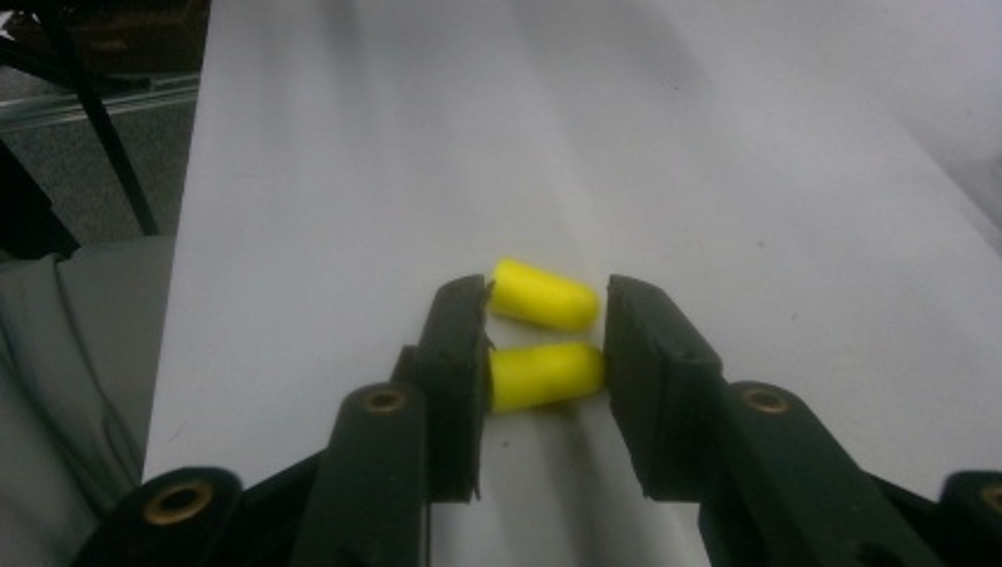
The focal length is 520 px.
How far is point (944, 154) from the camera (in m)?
0.14
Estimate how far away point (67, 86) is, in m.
1.07
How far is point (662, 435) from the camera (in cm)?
6.8
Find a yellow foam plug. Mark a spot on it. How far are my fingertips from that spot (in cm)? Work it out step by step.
Where the fingertips would meet: at (541, 314), depth ~ 11.2 cm
Yellow foam plug: at (539, 374), depth ~ 10.2 cm
Ahead = object depth - fingertip depth = 10.2 - 11.2 = -1.0 cm
Right of the fingertips ~ -0.1 cm
Down from the fingertips ~ 1.1 cm
Total distance = sqrt(ahead**2 + right**2 + down**2) = sqrt((-1.0)**2 + (-0.1)**2 + 1.1**2) = 1.5 cm
